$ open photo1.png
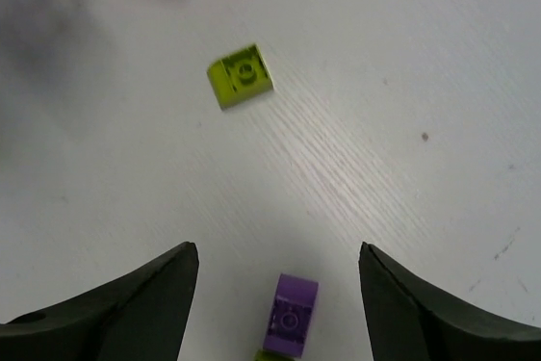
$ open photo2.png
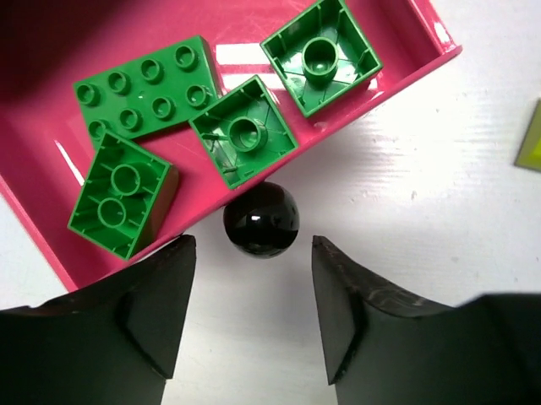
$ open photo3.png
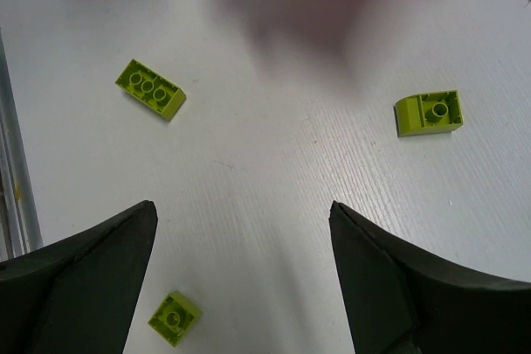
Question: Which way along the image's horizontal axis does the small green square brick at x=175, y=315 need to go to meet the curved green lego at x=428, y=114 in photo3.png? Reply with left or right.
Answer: right

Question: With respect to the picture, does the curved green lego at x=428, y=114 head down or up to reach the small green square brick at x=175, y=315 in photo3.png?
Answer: down

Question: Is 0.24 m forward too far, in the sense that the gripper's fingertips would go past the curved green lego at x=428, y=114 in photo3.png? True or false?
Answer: true

